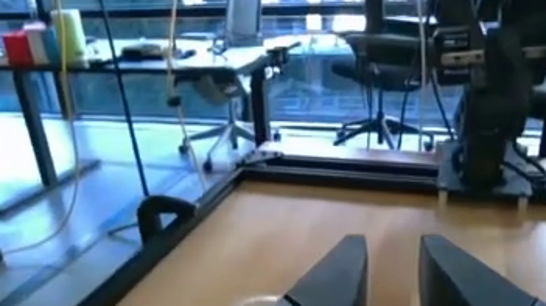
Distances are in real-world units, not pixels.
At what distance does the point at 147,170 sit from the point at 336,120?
114.7cm

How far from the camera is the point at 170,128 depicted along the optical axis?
3.30 metres

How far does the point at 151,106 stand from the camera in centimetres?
325.8

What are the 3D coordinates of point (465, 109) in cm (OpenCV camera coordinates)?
(25.2, -5.7, 63.5)

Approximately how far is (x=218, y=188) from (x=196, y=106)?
2.48 metres

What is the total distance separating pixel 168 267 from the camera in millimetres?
581

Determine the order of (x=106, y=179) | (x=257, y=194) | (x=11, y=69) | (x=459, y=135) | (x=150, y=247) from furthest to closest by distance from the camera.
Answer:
(x=106, y=179) > (x=11, y=69) > (x=257, y=194) > (x=459, y=135) > (x=150, y=247)

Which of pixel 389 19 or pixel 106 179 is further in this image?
pixel 106 179

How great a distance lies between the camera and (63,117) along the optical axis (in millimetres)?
3500

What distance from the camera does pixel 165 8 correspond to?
313.5 cm

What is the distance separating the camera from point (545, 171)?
0.67 metres

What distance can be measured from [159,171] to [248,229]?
2089mm

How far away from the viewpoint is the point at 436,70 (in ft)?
1.60

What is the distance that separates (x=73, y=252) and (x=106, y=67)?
28.78 inches

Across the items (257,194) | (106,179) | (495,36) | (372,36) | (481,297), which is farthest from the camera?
(106,179)

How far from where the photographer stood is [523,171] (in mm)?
629

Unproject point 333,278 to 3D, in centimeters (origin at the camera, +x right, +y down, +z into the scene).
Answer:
(1.0, 2.0, 8.0)

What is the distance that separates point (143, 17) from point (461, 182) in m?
2.85

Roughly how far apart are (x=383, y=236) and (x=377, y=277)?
3.40 inches

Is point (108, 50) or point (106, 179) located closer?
point (108, 50)

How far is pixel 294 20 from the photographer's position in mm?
2967

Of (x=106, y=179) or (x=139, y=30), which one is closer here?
(x=106, y=179)

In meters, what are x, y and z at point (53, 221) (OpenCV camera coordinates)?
(-0.949, 0.301, 2.307)
